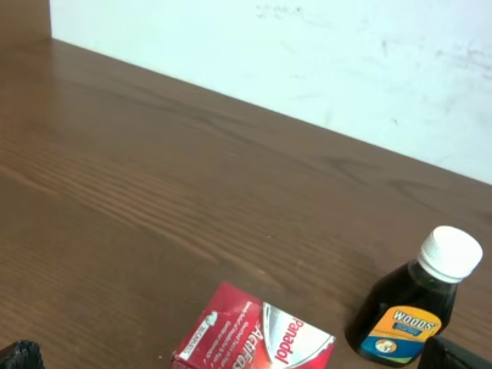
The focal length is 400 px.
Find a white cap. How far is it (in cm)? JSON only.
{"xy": [451, 253], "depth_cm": 23.1}
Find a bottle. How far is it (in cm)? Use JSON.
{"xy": [404, 314], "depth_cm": 25.9}
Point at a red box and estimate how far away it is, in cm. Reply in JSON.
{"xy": [250, 357], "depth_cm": 24.1}
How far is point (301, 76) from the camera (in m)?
0.576
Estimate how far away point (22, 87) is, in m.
0.530
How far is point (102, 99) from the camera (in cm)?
54.6
